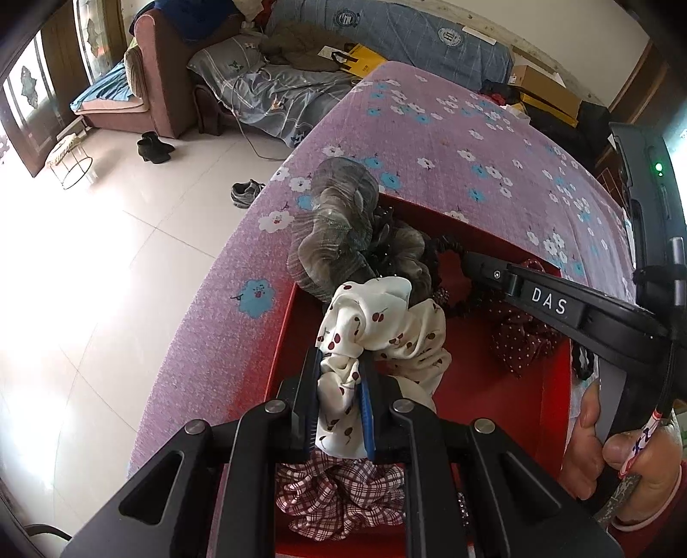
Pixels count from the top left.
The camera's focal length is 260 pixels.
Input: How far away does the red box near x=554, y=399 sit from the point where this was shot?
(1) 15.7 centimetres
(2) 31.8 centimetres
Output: 1
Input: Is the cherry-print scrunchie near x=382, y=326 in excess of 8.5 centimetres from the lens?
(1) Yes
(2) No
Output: 1
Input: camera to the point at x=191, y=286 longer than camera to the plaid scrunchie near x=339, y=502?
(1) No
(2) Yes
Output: 2
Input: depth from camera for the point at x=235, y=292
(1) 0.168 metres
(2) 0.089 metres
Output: 1
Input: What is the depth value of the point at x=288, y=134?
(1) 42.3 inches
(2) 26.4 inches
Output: 1
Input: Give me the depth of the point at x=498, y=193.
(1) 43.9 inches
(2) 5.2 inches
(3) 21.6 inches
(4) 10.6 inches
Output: 4
